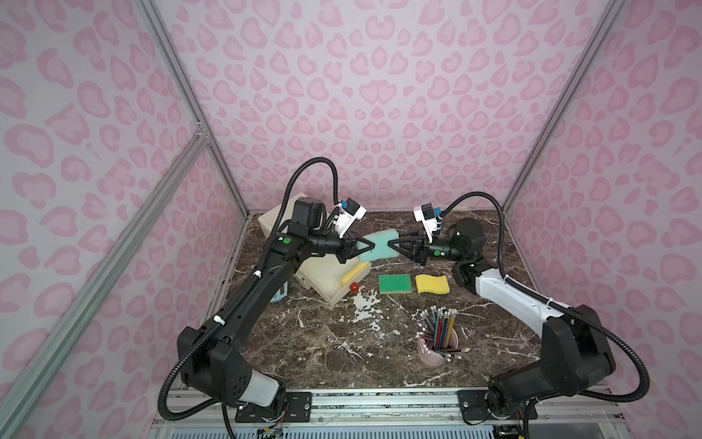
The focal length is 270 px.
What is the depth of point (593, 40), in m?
0.758
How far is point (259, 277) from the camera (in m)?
0.496
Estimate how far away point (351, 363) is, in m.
0.827
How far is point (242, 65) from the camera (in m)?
0.826
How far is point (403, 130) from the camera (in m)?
0.994
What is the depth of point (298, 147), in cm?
103.7
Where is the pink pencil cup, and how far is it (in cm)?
(429, 358), 82.5 cm
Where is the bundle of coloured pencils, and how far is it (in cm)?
(436, 325), 77.7 cm
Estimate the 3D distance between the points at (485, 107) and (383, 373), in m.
0.921
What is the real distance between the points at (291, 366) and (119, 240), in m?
0.552
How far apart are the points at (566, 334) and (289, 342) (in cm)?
73.0
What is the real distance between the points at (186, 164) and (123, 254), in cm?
33.2
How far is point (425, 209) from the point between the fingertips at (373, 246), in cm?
16.3
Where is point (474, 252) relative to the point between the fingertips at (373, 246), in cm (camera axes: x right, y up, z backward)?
23.5, -1.2, 7.1
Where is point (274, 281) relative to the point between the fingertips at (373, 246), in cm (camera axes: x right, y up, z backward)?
-19.1, -5.5, 21.0
